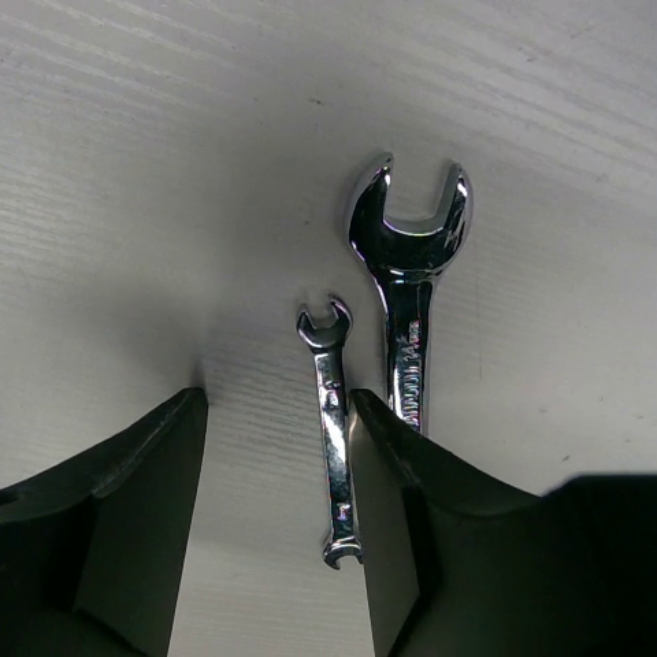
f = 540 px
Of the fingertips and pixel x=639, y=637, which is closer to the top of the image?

The fingertips

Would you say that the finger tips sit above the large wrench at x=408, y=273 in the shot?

No

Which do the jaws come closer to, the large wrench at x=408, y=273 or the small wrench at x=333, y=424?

The small wrench

